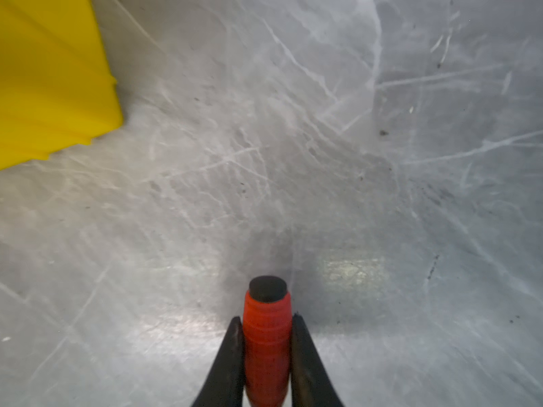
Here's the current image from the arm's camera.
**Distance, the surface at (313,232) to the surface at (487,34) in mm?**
Approximately 125 millimeters

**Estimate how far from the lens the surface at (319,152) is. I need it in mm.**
Approximately 114 millimeters

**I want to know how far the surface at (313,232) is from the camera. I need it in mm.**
Approximately 117 millimeters

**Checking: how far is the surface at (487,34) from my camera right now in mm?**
Approximately 112 millimeters

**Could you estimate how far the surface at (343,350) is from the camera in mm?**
Approximately 120 millimeters

